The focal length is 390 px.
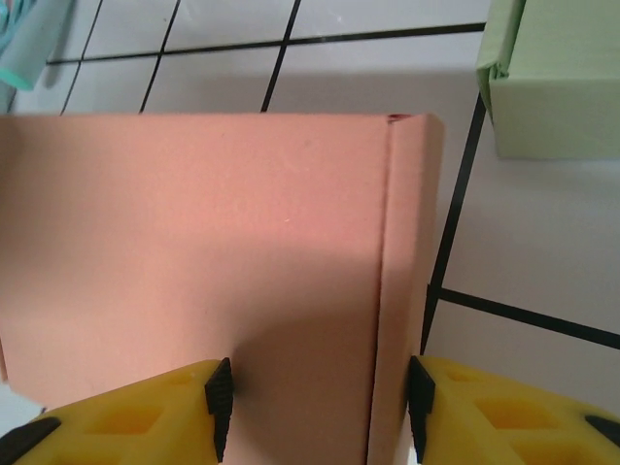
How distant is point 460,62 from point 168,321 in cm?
13.5

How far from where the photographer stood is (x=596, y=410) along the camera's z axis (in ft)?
0.21

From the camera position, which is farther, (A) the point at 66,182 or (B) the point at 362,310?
(A) the point at 66,182

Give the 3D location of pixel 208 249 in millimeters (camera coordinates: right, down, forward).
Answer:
(-23, 4, 89)

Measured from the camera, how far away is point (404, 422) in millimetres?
87

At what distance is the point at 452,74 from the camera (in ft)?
0.47

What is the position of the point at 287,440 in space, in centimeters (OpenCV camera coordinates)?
(-0.5, 4.8, 8.7)

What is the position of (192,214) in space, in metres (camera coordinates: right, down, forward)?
(-0.027, -0.004, 0.089)

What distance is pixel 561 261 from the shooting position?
4.51 inches

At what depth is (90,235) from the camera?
0.10 metres

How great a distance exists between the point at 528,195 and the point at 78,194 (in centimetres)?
13.5

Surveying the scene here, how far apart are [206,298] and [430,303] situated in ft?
0.25

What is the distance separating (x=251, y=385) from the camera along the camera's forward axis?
0.09 metres

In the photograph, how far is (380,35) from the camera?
6.48 inches

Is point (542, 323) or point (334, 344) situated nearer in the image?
point (334, 344)

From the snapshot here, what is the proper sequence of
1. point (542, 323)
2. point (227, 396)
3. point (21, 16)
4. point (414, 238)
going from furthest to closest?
point (21, 16) > point (542, 323) > point (227, 396) > point (414, 238)

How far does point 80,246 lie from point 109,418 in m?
0.06

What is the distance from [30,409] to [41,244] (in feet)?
0.60

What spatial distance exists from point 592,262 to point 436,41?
0.323 feet

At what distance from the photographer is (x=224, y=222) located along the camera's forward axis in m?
0.09

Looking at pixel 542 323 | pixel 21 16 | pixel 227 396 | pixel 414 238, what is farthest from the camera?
pixel 21 16

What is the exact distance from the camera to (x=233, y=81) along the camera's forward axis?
0.671ft

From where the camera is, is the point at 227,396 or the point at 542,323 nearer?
the point at 227,396
